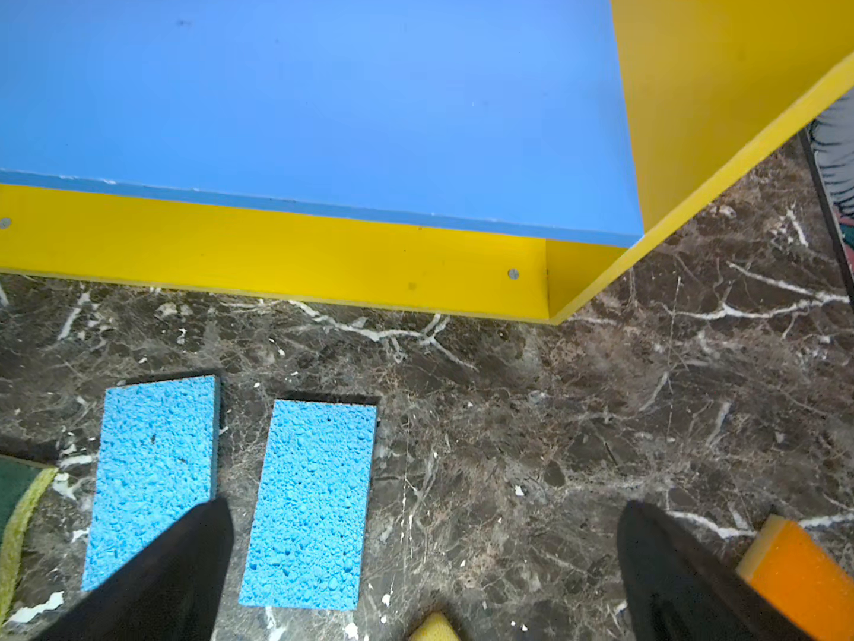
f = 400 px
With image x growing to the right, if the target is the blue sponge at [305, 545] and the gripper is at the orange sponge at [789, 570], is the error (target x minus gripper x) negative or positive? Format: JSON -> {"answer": "negative"}
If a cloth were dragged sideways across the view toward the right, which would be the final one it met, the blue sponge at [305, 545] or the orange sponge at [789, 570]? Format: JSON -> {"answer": "the orange sponge"}
